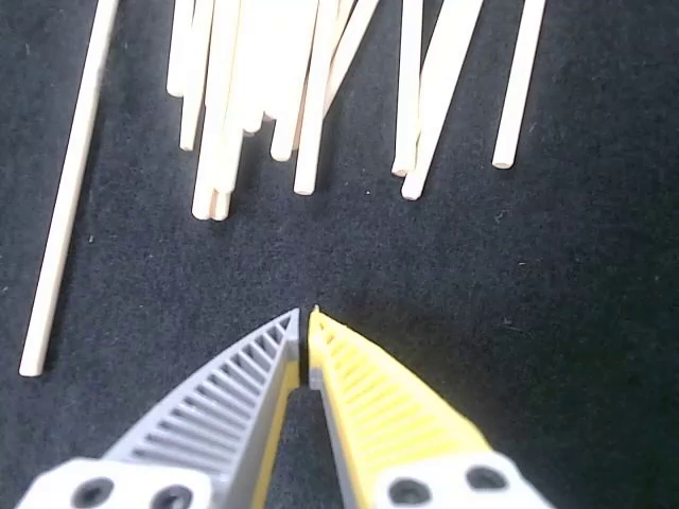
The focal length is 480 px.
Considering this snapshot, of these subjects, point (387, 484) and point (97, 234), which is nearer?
point (387, 484)

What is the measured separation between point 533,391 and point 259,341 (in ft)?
0.260

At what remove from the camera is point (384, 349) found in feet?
0.467

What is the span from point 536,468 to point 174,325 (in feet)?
0.368

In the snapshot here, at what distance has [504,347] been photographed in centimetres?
14.0

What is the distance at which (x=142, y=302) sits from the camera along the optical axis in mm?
150

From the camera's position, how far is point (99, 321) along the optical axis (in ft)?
0.492

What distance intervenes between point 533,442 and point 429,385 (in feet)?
0.105

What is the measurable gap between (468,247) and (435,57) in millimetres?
61

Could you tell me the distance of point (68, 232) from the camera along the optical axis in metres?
0.153

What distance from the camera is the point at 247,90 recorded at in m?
0.148

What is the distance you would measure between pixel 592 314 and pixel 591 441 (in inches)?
1.39

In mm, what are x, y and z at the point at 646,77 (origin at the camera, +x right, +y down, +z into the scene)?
(98, -52, 148)

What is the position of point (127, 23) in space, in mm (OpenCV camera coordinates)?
(-67, -76, 163)

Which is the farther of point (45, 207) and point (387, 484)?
point (45, 207)

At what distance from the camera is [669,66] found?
14.8 cm

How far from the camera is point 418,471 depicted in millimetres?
73

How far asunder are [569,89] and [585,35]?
0.062 ft

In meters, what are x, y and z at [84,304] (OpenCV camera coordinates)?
(-0.076, 0.018, 0.151)

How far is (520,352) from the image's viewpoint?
139 millimetres
